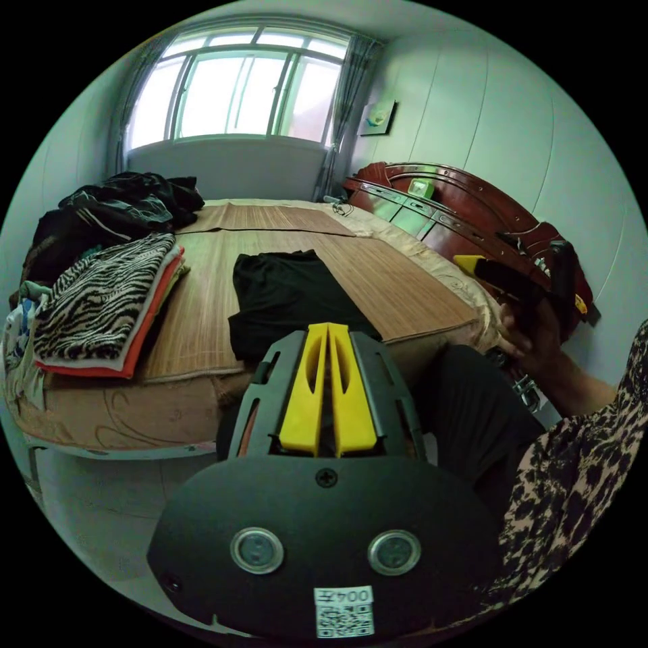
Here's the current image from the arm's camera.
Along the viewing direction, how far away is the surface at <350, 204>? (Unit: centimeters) The camera is 157.4 centimeters from the surface at <350, 204>.
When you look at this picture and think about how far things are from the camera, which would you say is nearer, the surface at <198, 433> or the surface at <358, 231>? That's the surface at <198, 433>.
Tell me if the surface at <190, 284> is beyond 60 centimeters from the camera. No
